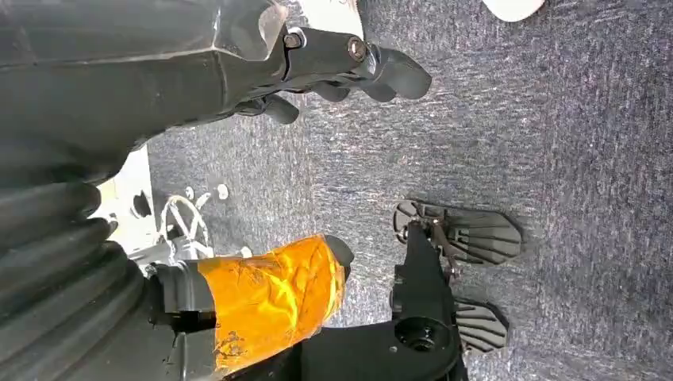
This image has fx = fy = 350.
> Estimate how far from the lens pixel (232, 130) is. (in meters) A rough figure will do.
Approx. 1.02 meters.
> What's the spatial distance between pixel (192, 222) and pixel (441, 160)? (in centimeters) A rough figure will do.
Approx. 82 centimeters.
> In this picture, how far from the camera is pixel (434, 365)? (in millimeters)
Approx. 257 millimeters.
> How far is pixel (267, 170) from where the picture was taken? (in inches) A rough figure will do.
Approx. 38 inches.
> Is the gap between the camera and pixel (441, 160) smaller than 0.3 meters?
No.
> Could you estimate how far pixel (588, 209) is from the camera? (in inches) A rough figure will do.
Approx. 20 inches.
